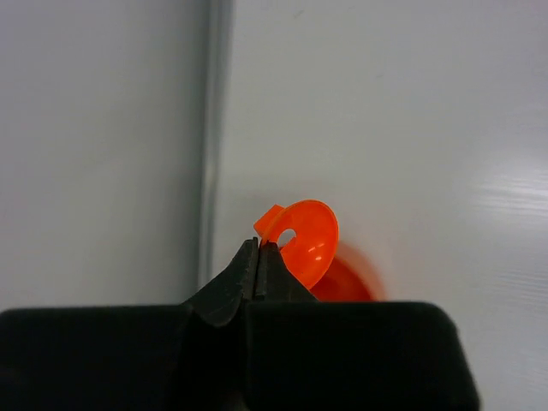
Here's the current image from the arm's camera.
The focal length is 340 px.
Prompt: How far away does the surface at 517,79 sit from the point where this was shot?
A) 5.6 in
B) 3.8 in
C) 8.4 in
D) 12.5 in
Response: D) 12.5 in

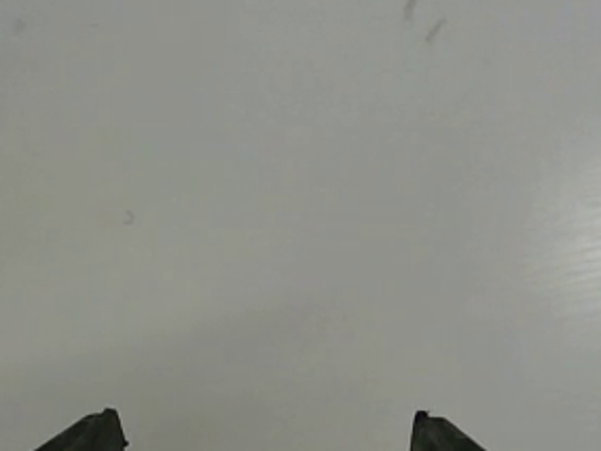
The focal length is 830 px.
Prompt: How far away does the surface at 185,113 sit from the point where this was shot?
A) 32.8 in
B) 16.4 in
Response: B) 16.4 in

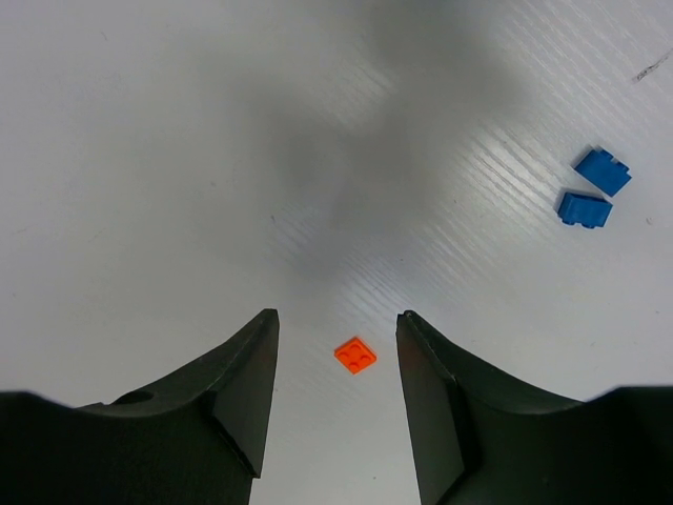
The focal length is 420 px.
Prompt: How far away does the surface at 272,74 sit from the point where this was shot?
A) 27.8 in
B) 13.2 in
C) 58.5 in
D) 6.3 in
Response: D) 6.3 in

